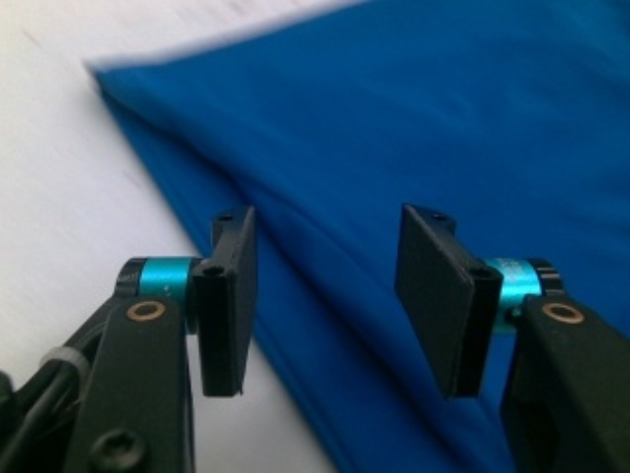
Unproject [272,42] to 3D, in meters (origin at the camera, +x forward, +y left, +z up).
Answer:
(0.198, 0.020, 0.090)

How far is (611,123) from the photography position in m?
0.220

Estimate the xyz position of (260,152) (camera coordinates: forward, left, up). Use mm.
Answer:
(160, 21, 31)

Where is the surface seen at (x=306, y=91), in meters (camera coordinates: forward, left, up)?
(0.185, 0.004, 0.062)

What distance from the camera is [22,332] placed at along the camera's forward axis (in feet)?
0.375

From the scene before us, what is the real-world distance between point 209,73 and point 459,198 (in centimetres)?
11.4

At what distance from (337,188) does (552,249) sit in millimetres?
87

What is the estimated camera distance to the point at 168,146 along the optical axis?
0.512 ft

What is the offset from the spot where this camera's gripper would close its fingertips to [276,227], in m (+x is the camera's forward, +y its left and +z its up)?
(0.034, 0.017, 0.005)

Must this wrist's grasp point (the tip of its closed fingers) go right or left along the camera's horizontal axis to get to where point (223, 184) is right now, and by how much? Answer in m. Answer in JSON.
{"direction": "left", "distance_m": 0.037}

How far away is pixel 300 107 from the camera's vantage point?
0.179 meters

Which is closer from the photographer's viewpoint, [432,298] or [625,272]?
[432,298]

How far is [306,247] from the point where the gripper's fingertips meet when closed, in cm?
3.3

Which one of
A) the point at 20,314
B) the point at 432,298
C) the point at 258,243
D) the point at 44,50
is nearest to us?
the point at 432,298

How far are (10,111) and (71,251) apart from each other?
0.067m

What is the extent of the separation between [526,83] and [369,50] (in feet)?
0.273

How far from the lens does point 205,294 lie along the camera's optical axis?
0.076 metres

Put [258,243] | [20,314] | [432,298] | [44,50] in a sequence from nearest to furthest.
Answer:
[432,298] → [20,314] → [258,243] → [44,50]

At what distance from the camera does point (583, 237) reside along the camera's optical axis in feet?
0.579

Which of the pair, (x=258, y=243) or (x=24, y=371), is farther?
(x=258, y=243)

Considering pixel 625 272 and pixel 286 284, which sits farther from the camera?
pixel 625 272

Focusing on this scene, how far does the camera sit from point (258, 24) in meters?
0.208

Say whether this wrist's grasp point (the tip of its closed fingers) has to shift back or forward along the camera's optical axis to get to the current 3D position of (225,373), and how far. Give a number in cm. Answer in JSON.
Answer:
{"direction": "back", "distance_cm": 3.1}

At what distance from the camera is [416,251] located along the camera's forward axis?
10.0 cm

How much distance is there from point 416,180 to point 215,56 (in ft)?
0.334

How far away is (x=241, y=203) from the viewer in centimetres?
15.0

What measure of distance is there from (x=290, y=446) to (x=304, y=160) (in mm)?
99
